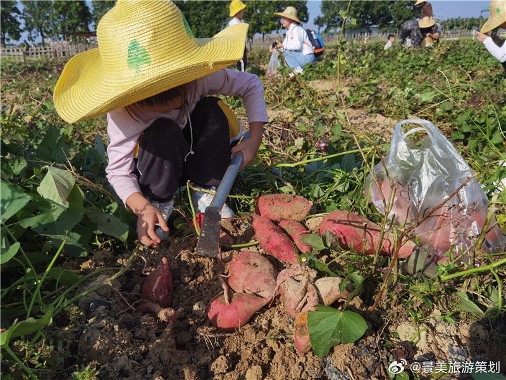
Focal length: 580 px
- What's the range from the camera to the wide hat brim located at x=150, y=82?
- about 44.5 inches
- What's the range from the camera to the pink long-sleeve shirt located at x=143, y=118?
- about 52.9 inches
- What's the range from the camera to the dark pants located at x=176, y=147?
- about 53.2 inches
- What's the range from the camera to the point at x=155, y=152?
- about 52.3 inches
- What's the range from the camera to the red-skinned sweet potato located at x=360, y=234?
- about 47.3 inches
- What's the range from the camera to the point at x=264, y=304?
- about 44.2 inches
